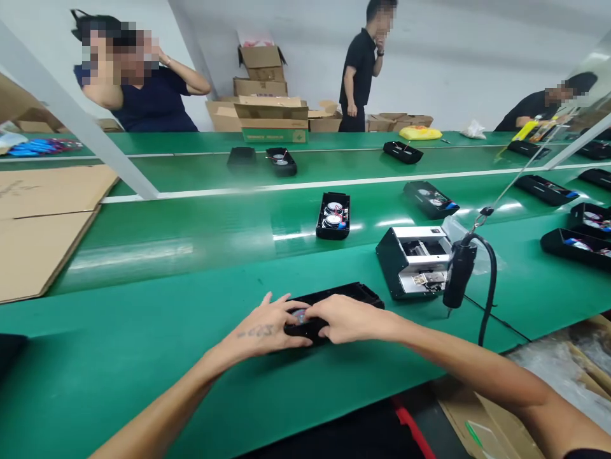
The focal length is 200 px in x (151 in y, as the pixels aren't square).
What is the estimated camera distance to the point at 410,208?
82.4 cm

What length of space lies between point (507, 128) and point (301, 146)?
230.3 cm

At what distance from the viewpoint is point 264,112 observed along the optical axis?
1.012m

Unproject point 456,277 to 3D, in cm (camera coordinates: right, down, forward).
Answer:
(28.1, 11.8, 33.4)

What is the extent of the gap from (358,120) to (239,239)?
1956mm

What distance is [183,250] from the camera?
1.932 feet

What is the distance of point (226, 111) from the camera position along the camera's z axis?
3.659ft

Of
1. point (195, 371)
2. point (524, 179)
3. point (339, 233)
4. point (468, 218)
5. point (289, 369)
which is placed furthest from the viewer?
point (524, 179)

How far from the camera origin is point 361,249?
572 millimetres

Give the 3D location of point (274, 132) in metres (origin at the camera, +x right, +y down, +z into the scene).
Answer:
(-0.162, -0.702, 1.129)

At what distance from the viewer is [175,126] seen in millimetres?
1419

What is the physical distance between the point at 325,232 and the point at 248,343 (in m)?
0.370

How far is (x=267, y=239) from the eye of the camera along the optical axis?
621mm

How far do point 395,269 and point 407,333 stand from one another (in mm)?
199

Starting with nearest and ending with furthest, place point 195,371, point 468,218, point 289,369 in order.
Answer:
point 195,371, point 289,369, point 468,218

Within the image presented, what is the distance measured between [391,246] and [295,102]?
1264 mm

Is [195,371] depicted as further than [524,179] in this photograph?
No

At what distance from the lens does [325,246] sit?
61.3cm

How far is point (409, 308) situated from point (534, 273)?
40.5 cm

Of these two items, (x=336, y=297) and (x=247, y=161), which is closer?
(x=336, y=297)

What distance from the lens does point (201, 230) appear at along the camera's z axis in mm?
655

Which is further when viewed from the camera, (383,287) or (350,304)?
(383,287)

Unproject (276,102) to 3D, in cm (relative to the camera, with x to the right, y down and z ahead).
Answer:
(-14.7, -88.2, 107.9)
